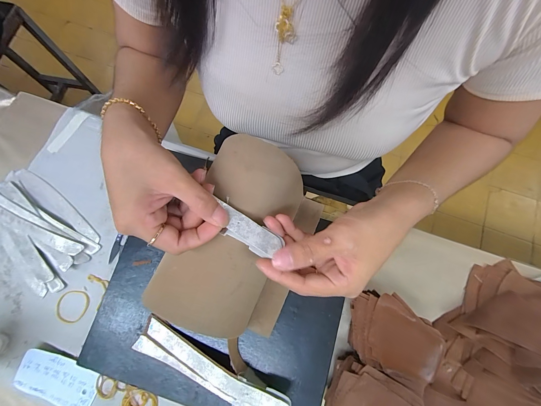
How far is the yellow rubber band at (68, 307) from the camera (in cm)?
35.8
